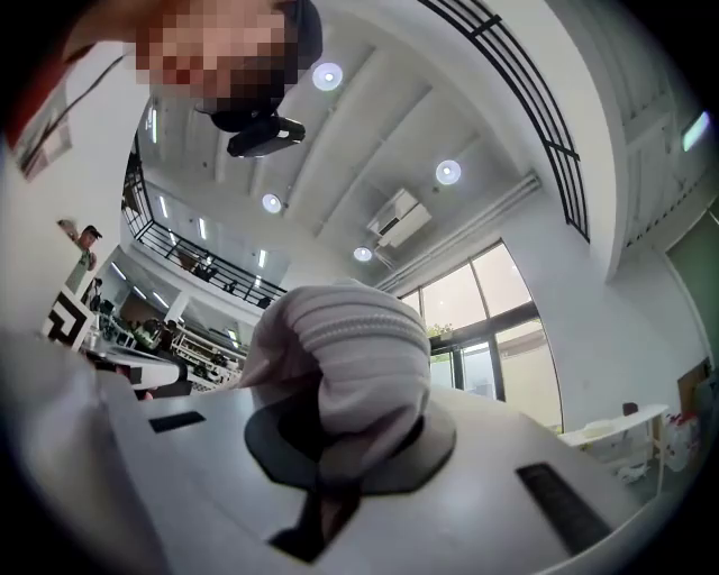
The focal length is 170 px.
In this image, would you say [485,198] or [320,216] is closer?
[485,198]

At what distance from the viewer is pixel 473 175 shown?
11.393ft

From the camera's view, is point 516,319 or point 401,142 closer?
point 516,319

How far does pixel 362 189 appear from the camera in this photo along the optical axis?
4.609 meters

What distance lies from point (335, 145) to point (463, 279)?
4.854 meters

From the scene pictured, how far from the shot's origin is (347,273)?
21.617 ft

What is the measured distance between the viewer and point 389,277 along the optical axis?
532.0 cm

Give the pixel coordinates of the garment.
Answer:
(348, 361)

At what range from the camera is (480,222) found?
334.6 cm

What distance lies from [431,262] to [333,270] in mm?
3534

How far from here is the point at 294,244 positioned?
5.958m

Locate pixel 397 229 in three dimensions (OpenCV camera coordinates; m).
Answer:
(1.026, -1.510, 4.419)

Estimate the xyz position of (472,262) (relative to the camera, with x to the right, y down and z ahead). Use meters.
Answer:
(2.858, -0.583, 3.811)

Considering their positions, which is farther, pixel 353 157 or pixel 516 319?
pixel 353 157

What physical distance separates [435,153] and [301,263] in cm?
529.4

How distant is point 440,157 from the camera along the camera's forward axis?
3.459 m

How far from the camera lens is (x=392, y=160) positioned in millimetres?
3803

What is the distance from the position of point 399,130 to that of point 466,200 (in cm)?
258.7
